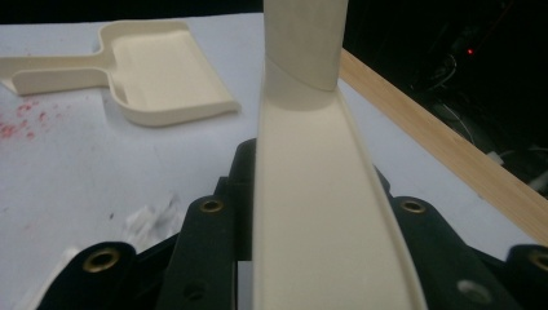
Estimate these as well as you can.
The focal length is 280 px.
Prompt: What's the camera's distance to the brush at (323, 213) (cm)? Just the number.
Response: 7.2

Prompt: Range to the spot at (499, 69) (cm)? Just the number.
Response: 135.1

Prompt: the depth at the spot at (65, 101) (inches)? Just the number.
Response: 9.5

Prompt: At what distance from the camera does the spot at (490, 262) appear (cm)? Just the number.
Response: 6.5

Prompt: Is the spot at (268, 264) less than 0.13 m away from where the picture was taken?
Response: yes

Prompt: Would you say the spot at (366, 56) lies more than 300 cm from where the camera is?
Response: no

